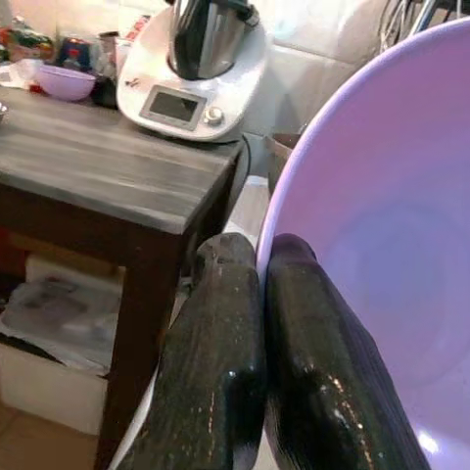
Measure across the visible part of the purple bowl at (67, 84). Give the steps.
True span ≈ 12.5 cm
Edges: (37, 78), (91, 90)
Span in the image = √((91 − 37)² + (90 − 78)²) = 55 px
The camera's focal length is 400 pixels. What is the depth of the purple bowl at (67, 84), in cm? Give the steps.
Depth = focal length × true span ÷ span in the image = 400 × 12.5 ÷ 55 = 90.9 cm
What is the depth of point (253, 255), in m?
0.08
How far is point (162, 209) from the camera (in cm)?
46.7
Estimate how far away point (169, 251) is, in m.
0.47
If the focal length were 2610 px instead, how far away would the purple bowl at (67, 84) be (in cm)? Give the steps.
Depth = focal length × true span ÷ span in the image = 2610 × 12.5 ÷ 55 = 593.2 cm
